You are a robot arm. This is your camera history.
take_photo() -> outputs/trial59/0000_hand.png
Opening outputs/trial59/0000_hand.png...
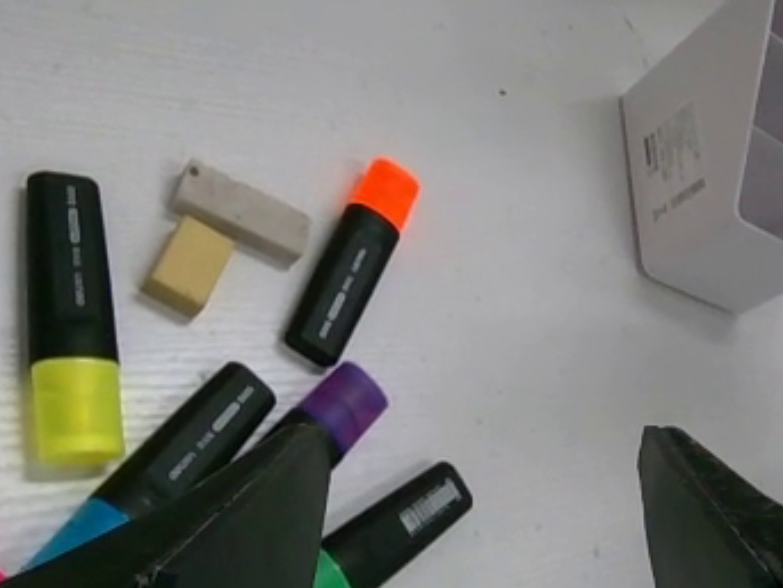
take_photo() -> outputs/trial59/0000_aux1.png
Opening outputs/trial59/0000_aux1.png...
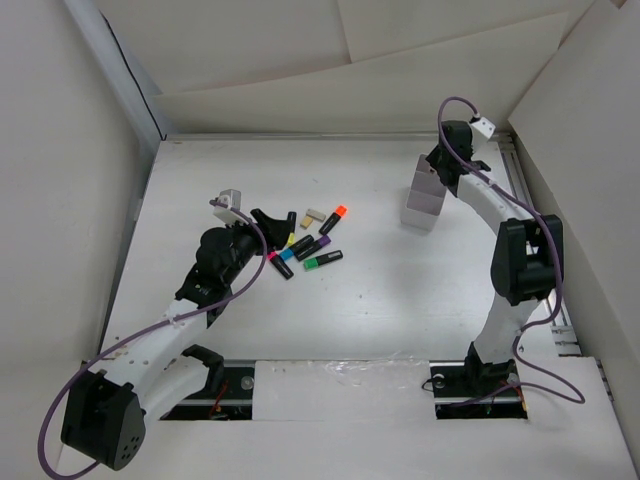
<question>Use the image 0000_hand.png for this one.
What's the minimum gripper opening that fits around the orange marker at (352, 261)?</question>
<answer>0.027m</answer>
